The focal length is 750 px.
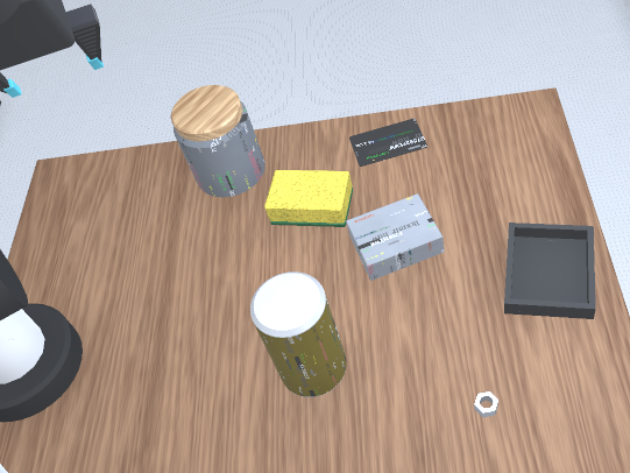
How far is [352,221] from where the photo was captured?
804 millimetres

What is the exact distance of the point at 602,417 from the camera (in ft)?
2.13

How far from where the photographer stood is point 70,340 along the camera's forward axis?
0.78 m

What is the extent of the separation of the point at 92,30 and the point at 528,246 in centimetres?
47.4

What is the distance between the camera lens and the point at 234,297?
80.8 cm

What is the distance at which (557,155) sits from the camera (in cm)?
84.3

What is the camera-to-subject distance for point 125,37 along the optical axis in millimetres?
2647

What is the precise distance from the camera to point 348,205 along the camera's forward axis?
85.0 cm

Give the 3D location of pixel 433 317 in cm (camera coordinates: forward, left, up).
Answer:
(74.5, -11.9, -8.1)

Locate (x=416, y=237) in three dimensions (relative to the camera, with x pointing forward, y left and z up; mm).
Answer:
(775, -106, -1)

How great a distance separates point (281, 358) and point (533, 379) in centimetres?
23.6

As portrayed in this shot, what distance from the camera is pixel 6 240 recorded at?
2147 mm

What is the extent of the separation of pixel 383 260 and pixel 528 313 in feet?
0.51

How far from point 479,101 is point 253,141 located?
28.6 cm
